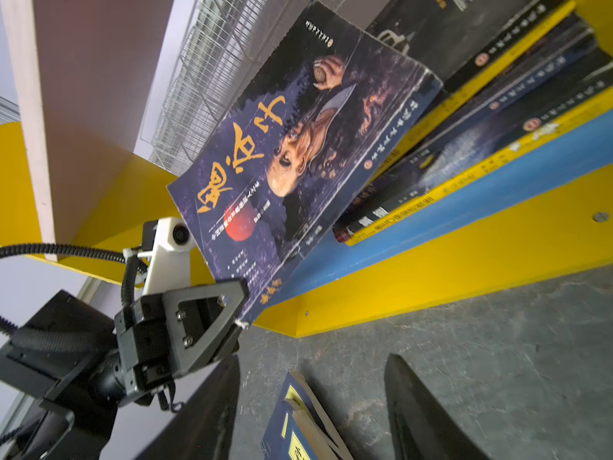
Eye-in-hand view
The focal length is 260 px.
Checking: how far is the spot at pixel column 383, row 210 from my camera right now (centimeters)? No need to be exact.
23 centimeters
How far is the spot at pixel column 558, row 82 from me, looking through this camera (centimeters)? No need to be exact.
14 centimeters
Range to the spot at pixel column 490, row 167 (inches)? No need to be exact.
7 inches
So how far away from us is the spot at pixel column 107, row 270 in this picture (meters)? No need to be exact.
0.37 meters
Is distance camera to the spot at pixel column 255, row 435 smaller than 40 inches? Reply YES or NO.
YES
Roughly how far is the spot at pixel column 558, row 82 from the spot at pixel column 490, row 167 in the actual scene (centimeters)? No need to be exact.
5 centimeters
